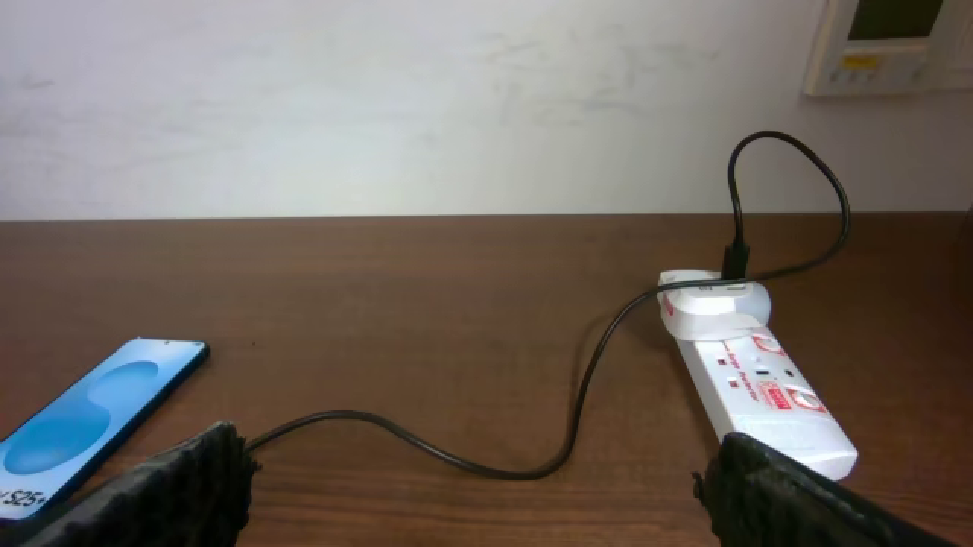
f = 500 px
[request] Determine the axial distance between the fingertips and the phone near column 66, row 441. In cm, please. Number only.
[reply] 16.2
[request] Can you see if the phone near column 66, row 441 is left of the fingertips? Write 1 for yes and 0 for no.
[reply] 1
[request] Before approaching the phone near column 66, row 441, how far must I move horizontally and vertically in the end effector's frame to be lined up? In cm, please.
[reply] left 26.4 / down 15.4
